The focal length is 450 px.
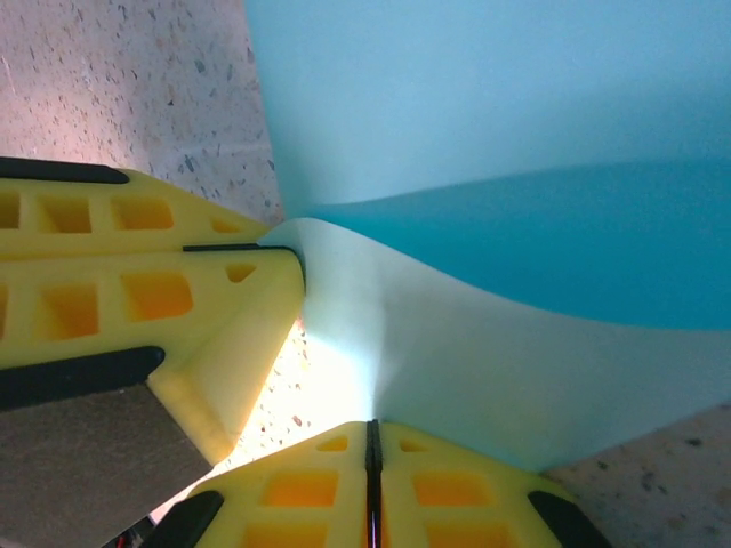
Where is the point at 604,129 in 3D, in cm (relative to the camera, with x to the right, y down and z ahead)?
(2.6, -1.6, 4.9)

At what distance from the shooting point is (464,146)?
6.1 cm

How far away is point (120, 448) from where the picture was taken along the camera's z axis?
0.065 m

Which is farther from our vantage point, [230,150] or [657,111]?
[230,150]

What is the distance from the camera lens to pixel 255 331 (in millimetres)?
78

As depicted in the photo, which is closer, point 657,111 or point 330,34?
point 657,111

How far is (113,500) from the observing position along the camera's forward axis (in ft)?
0.240

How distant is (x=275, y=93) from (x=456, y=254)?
0.159 ft

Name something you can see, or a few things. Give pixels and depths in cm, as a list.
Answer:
- sheet (514,114): 5.5 cm

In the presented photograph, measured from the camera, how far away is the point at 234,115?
0.321 feet

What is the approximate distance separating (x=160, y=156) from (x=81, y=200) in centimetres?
5.7

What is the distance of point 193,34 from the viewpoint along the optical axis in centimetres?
10.0

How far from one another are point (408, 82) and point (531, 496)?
0.061 metres

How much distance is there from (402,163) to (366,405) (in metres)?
0.052

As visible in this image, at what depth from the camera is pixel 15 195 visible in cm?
7.5

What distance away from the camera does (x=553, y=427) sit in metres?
0.064

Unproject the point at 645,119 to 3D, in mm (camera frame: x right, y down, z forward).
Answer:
(29, -17, 46)
